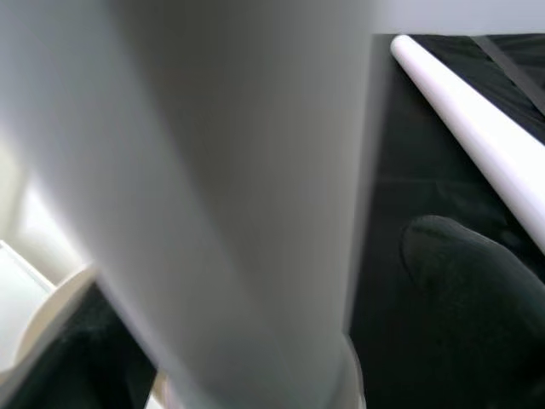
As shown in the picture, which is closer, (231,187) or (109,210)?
(231,187)

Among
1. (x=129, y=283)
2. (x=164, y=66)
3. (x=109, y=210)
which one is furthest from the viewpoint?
(x=109, y=210)

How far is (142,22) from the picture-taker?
73mm

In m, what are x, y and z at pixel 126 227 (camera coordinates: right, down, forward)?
(-0.030, 0.006, 0.070)

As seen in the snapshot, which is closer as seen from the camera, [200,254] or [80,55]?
[200,254]

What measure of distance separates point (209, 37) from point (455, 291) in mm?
70

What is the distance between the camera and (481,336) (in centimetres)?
6.6

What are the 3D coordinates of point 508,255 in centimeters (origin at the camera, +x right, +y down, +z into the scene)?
(5.6, 1.3, 8.1)

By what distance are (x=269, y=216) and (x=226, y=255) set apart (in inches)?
0.45

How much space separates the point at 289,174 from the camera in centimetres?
7.6

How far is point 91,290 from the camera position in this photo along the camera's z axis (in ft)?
0.23

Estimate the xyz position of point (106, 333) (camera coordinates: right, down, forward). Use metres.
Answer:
(-0.030, 0.024, 0.063)

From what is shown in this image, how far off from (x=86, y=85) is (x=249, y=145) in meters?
0.06

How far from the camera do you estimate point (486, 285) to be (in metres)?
0.07

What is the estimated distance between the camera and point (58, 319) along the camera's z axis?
0.06 meters

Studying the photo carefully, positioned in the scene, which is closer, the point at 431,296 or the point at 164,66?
the point at 164,66

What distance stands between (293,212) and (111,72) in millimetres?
58

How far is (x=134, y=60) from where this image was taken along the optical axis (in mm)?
75

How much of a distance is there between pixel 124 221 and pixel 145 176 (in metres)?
0.02

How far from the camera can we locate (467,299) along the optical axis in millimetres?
69

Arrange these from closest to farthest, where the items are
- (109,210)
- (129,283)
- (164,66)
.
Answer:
(164,66)
(129,283)
(109,210)

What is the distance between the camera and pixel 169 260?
0.223ft
